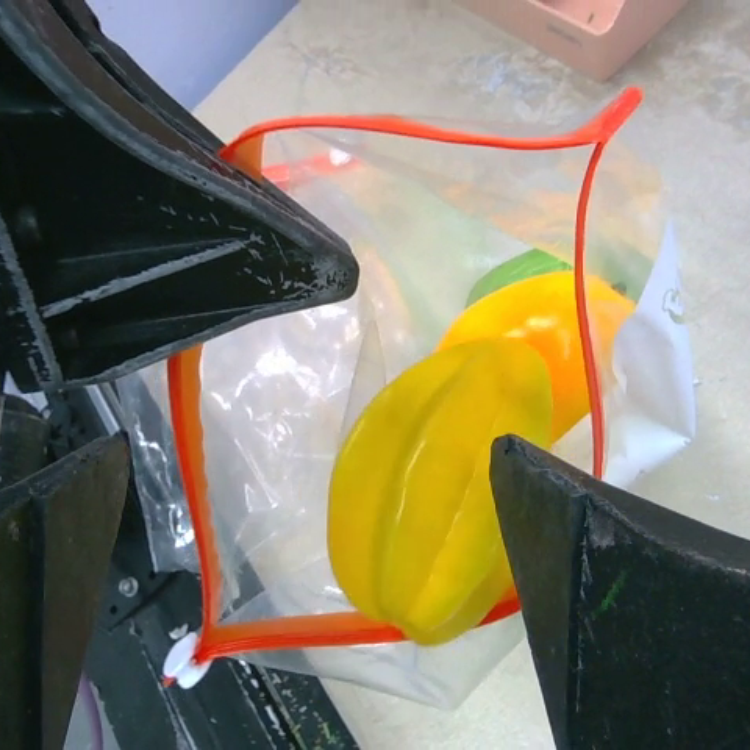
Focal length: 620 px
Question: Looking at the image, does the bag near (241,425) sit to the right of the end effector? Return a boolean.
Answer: False

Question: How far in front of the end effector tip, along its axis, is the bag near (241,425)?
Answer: That'd be 16.9 cm.

